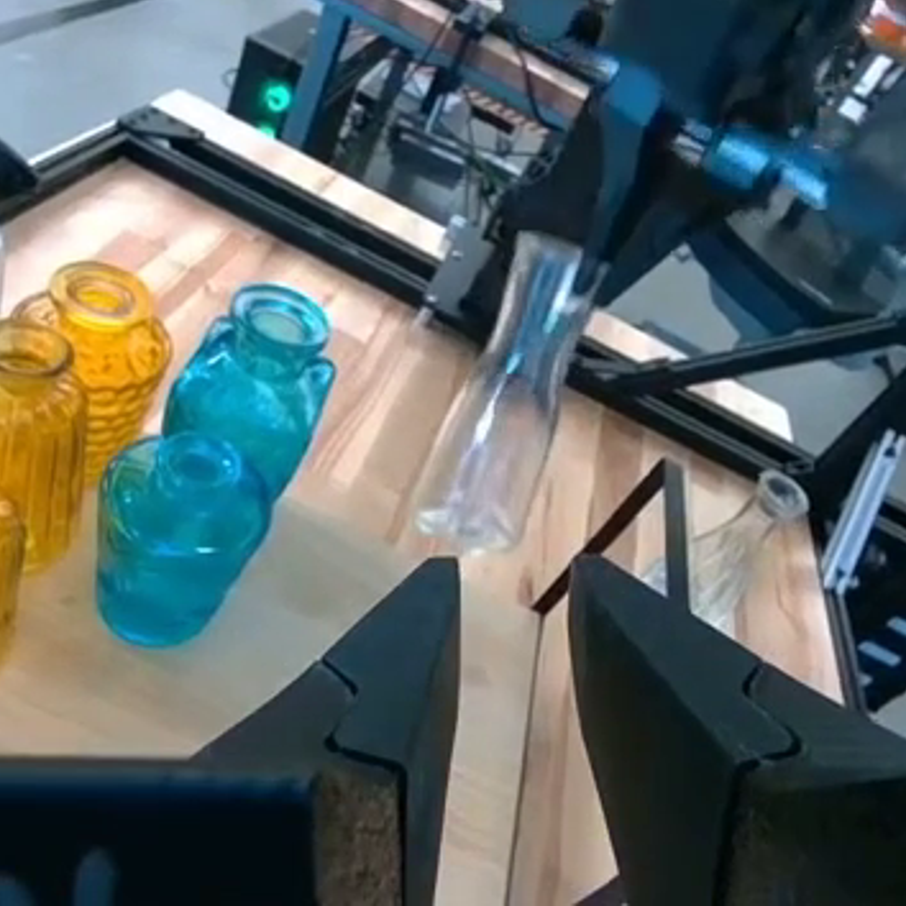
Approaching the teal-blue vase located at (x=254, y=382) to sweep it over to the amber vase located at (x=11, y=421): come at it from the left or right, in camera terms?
right
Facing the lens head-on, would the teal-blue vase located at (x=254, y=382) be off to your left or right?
right
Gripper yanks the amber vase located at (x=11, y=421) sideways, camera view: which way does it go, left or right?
right
